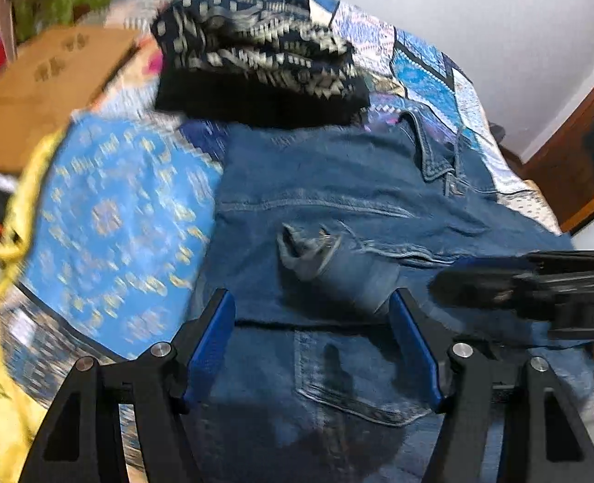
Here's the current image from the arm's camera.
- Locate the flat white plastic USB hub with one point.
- not visible
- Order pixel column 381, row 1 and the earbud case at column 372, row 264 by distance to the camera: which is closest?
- not in this picture
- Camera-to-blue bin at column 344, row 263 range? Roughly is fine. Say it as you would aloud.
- not in this picture
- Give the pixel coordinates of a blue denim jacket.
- column 358, row 200
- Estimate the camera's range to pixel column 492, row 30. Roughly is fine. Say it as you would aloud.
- thirty-eight inches
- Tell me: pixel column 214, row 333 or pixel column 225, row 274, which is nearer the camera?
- pixel column 214, row 333
